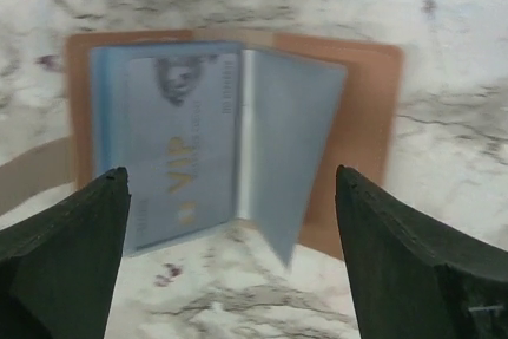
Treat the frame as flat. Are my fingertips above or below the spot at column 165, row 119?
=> below
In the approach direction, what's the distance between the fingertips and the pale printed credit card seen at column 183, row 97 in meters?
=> 0.058 m
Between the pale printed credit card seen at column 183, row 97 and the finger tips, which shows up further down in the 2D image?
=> the finger tips
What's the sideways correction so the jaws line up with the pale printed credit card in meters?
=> 0.023 m to the left
